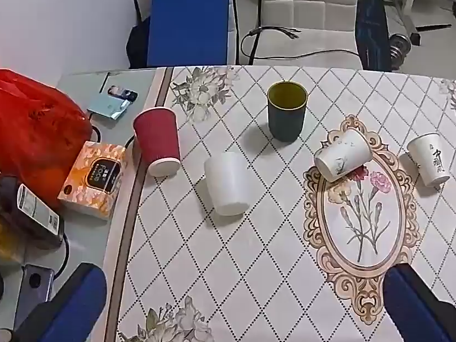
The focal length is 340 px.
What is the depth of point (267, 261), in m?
0.545
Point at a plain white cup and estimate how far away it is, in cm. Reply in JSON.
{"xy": [226, 171], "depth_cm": 57.5}
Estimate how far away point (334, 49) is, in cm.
129.2
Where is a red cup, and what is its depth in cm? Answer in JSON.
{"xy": [155, 126], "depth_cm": 62.4}
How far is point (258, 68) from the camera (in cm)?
79.5
